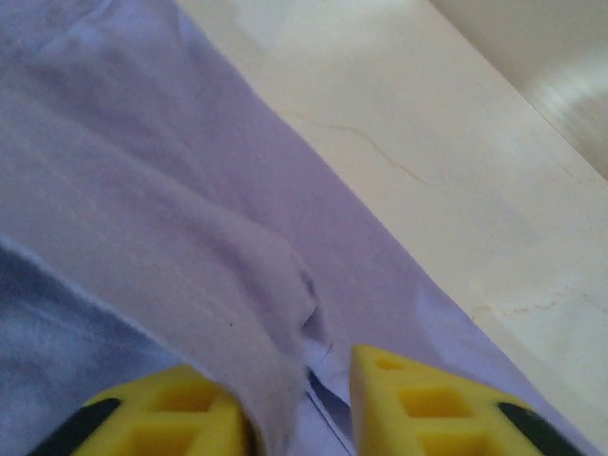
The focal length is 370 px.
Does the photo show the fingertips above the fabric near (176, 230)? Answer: No.
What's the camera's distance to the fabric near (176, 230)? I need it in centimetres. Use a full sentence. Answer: In camera coordinates, the fabric has a depth of 17.3 cm.
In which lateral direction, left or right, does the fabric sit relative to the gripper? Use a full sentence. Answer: Relative to the gripper, the fabric is on the left.
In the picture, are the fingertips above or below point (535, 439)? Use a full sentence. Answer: In the picture, the fingertips are above point (535, 439).
